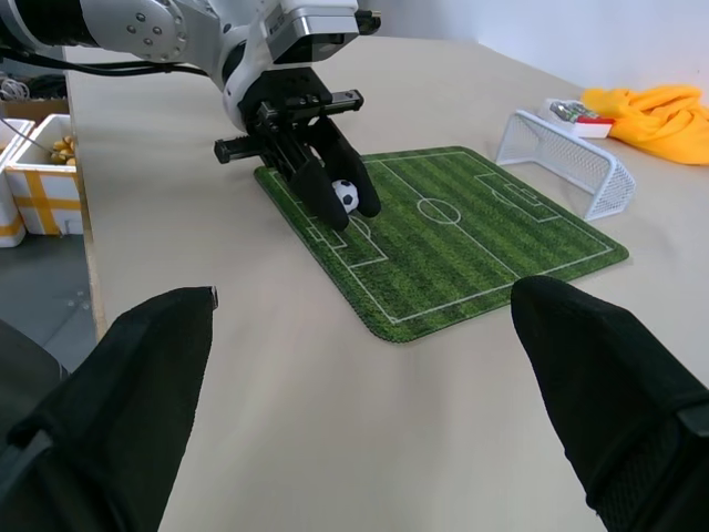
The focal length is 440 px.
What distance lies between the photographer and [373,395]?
197mm

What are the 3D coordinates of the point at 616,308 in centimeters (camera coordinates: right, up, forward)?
(4.6, -0.8, 7.5)

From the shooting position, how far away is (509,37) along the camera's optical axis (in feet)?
2.886

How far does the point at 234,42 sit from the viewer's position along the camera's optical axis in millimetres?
290

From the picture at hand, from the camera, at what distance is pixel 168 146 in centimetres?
35.6

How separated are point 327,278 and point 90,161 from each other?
20.7cm

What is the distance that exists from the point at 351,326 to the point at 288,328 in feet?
0.108

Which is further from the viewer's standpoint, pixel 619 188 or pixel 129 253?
pixel 619 188

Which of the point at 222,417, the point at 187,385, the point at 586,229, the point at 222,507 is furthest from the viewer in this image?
the point at 586,229

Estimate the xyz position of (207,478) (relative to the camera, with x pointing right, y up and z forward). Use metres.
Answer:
(-0.052, -0.078, 0.157)

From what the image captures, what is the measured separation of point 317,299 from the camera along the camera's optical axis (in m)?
0.241

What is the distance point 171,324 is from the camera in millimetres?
77

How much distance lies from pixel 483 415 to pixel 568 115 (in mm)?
482

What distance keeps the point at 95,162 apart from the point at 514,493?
1.104ft

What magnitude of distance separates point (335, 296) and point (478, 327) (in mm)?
81

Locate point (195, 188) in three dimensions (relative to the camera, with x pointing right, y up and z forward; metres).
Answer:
(-0.110, 0.054, 0.313)

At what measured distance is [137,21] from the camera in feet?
0.951

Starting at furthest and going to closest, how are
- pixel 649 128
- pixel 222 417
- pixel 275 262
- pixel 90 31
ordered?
pixel 649 128
pixel 90 31
pixel 275 262
pixel 222 417

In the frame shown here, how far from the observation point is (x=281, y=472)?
16.3 cm

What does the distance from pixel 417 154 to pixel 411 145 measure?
0.021 m

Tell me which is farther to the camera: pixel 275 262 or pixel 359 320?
pixel 275 262

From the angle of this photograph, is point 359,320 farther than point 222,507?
Yes

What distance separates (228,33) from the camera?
0.954 feet
